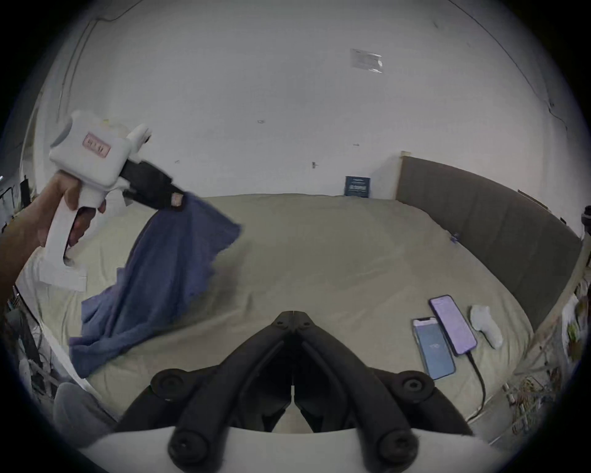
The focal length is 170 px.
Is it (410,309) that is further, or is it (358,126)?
(358,126)

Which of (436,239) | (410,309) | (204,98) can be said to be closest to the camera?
(410,309)

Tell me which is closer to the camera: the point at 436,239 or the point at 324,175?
the point at 436,239

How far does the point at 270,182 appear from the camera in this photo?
3.629 feet

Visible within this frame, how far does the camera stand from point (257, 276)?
1.342ft

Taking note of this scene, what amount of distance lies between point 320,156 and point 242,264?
88.0cm

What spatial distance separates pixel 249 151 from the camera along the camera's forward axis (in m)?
1.01

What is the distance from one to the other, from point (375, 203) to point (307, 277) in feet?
2.40

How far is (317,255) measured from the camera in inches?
19.40

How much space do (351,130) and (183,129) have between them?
1134 mm

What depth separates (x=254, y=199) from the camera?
95.8 cm

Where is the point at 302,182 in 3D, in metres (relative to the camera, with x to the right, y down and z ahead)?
(0.045, -0.358, 1.109)

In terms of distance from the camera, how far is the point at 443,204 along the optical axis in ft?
1.96

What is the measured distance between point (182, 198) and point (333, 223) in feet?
1.80

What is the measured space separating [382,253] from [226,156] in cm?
106.1

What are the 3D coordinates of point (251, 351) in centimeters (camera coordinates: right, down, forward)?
(-2.0, 5.1, 6.6)

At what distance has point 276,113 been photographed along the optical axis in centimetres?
89.8

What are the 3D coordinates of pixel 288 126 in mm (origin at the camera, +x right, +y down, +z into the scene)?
(-45, -679, 940)

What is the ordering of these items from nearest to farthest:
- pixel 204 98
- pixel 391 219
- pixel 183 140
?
pixel 391 219 < pixel 204 98 < pixel 183 140

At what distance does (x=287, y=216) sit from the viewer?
728 mm

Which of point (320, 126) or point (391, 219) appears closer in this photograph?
point (391, 219)

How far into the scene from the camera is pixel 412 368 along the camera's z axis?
0.663 ft

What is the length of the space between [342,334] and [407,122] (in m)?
1.33
